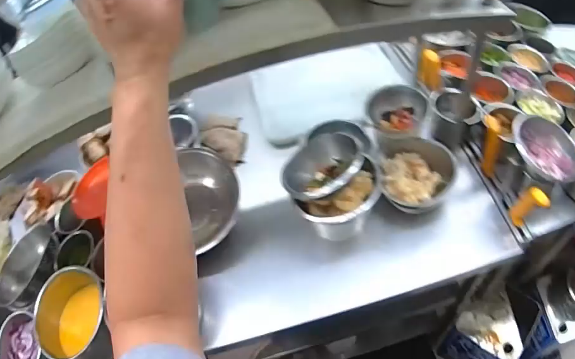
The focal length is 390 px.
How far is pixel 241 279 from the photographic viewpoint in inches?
30.74

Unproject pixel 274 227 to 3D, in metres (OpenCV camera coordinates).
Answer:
(-0.027, 0.098, 0.808)

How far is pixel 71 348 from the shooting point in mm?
655

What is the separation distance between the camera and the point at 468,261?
73.8cm

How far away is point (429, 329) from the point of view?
1.291 m

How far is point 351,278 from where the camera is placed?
773mm

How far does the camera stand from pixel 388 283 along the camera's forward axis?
75.9cm

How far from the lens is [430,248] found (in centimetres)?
76.8

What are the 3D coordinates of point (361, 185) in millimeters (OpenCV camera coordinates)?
(132, 10, 692)

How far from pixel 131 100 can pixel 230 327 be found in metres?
0.579

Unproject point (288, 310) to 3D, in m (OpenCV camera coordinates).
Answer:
(-0.002, 0.264, 0.757)

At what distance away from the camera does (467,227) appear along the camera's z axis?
79.8 cm

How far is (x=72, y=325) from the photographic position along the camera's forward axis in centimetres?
68.8

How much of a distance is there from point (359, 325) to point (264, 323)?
54.7 cm
